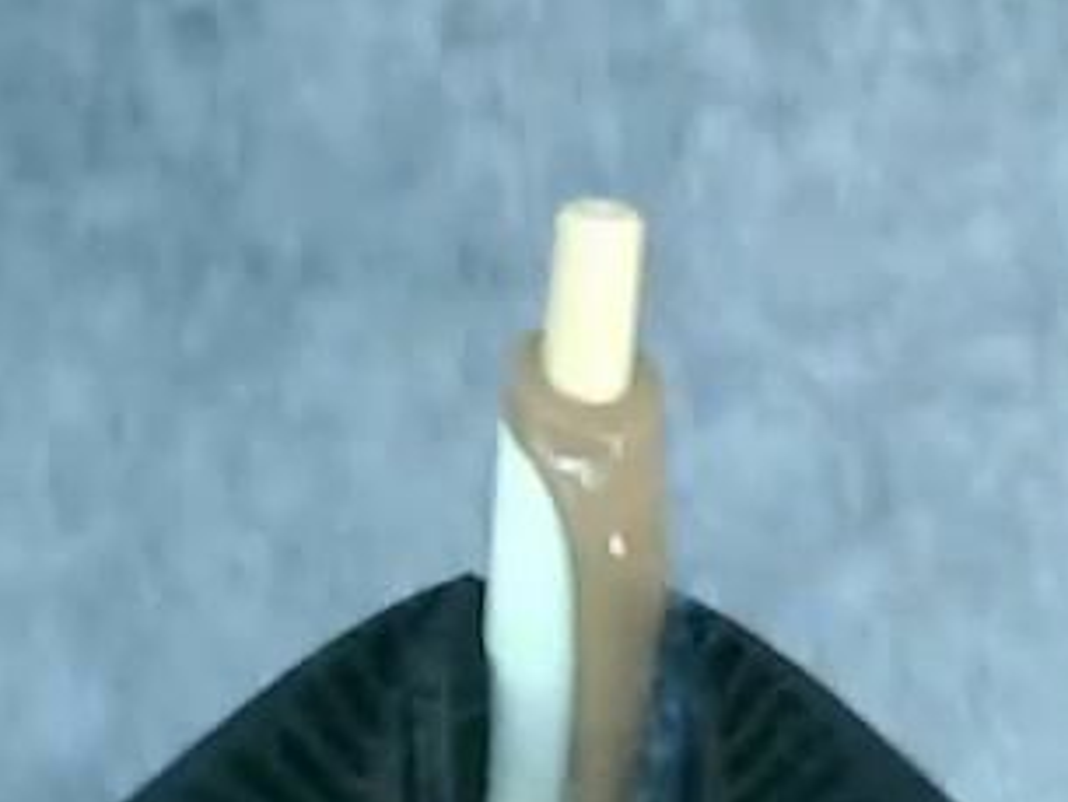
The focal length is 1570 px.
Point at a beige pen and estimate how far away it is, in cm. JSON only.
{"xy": [576, 576], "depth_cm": 11.3}
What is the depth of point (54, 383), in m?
0.175
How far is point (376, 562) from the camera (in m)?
0.189
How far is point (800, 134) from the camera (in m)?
0.159
